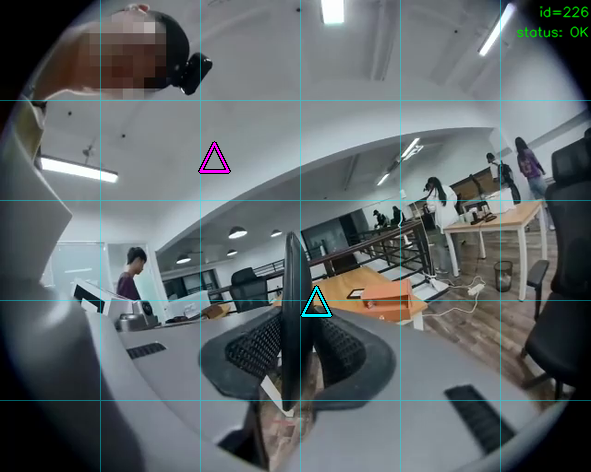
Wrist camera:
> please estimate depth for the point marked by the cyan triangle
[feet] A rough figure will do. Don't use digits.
Three feet.
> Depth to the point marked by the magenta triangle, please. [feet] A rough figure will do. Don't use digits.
Seven feet.
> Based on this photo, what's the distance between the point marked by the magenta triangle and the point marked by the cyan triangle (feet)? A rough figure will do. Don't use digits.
Nine feet.
